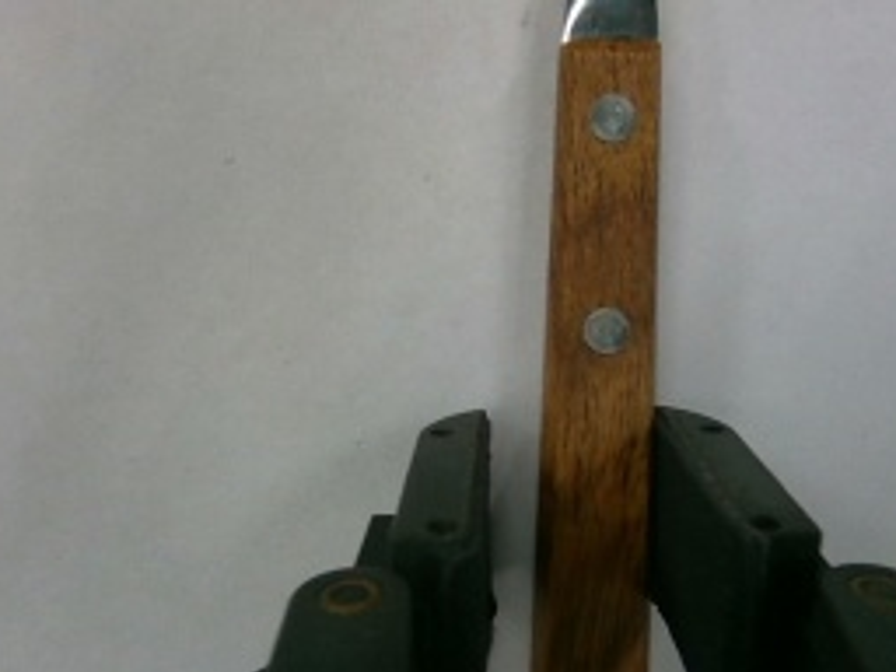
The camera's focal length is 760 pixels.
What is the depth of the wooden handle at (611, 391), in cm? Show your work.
Real size ≈ 1.3 cm
Opposite edges: (545, 390), (654, 393)
Size in the image = √((654 − 545)² + (393 − 390)²) = 109 px
Distance = focal length × real size ÷ size in the image = 760 × 1.3 ÷ 109 = 9.1 cm
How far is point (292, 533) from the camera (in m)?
0.110
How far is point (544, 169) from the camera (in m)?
0.109
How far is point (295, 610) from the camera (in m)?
0.066
